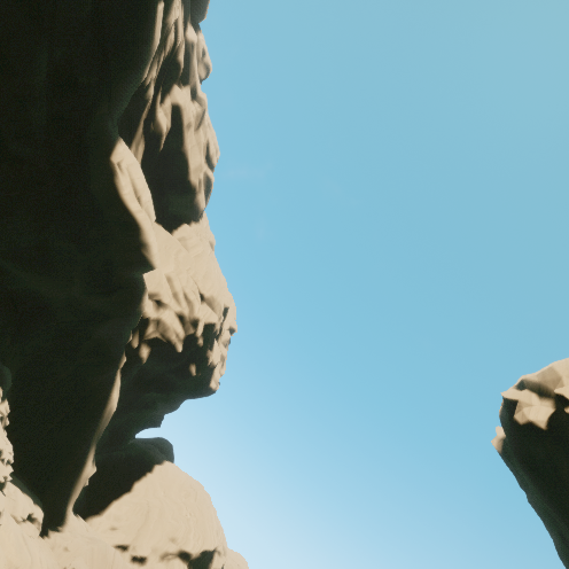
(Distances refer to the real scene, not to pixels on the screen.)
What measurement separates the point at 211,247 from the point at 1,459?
144ft

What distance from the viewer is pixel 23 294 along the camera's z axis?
20.7 m

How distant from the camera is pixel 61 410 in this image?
77.1 ft

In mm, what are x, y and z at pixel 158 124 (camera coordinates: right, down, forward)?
(-12950, -16032, 38152)

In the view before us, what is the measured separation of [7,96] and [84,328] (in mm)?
13784

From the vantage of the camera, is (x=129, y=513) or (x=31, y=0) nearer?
(x=31, y=0)

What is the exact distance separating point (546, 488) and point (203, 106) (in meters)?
50.0

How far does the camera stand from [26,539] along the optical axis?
15.6 meters

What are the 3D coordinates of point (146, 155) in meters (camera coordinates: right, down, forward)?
(-14.33, -13.00, 38.10)

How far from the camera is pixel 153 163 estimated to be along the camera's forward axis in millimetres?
39332

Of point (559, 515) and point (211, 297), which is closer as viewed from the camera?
point (559, 515)

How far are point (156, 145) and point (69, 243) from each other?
71.3 ft

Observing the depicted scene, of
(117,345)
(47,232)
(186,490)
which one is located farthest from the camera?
(186,490)

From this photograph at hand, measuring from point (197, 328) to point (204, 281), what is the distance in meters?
6.44

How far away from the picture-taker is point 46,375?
2235 cm

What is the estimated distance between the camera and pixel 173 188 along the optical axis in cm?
4607

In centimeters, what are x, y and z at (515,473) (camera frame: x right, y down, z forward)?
(1377, 1142, 2190)

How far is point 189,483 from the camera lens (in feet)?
129

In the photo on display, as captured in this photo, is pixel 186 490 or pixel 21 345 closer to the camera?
pixel 21 345

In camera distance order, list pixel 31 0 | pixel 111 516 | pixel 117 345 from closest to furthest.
pixel 31 0 → pixel 117 345 → pixel 111 516

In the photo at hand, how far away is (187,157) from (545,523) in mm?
45717

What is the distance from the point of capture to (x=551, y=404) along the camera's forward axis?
54.2ft

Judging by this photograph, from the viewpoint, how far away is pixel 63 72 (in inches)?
687
